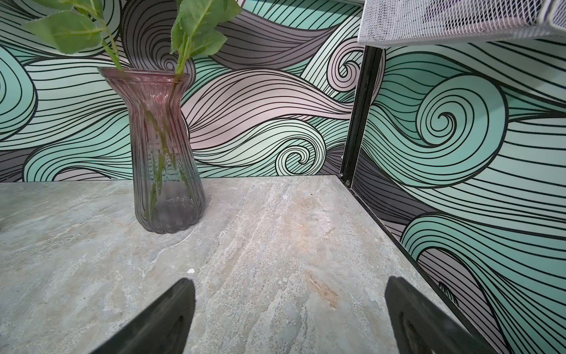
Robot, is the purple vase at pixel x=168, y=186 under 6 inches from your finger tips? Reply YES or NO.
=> NO
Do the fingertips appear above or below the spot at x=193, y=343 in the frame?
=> above
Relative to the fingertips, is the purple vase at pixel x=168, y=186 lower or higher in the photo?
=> higher
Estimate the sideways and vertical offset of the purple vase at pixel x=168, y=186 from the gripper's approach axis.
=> left: 7.0 inches, down: 2.2 inches
